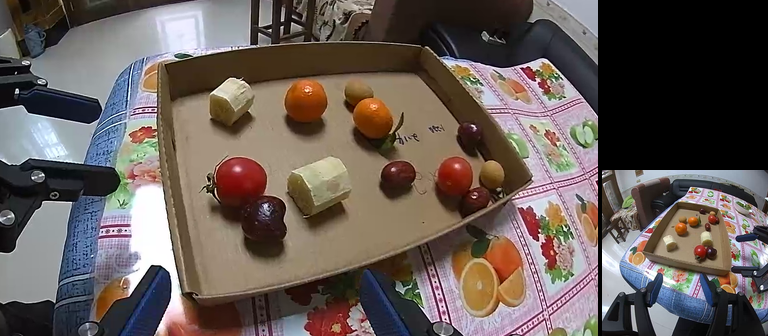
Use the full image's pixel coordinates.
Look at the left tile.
Planning a pinch grasp: is the peeled chunk at pixel 319,185 narrower than the 2 cm finger gap? True or false? False
What's the depth to the peeled chunk at pixel 319,185, in centimetres? Just the number. 17.7
i need the depth for the tomato at pixel 240,180
(Unit: centimetres) Just the number. 17.7
